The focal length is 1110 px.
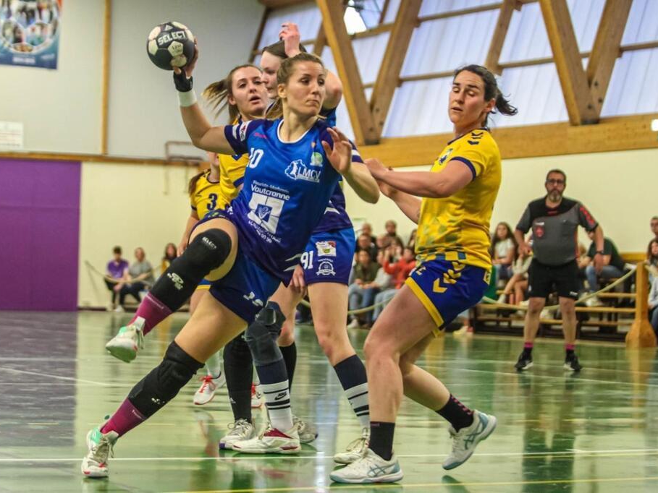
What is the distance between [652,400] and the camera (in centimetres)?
846

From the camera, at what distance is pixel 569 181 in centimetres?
2027

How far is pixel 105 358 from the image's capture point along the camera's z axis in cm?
1092

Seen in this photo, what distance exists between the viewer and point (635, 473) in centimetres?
496

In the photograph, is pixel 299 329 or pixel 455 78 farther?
pixel 299 329

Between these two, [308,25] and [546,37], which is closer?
[546,37]

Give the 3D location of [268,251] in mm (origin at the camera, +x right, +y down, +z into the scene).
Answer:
(-248, 19, 4606)

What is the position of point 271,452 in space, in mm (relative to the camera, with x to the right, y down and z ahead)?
(-276, 981, 5309)

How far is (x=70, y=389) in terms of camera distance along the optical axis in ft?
25.3

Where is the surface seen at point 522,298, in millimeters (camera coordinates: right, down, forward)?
(3276, 886, 18876)

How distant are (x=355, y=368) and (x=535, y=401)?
3.16 m

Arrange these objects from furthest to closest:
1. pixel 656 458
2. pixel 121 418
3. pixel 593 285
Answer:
1. pixel 593 285
2. pixel 656 458
3. pixel 121 418

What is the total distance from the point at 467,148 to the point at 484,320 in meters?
15.0

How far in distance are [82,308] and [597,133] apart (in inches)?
569

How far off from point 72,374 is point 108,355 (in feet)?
7.37

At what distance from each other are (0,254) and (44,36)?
5.57 meters

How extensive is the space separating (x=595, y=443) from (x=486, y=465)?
1.09 m

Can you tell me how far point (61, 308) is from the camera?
2806 cm

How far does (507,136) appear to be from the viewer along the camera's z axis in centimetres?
2163

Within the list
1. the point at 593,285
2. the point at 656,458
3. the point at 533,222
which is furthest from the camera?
the point at 593,285

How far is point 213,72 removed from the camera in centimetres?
2994

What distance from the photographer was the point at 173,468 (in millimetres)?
4671
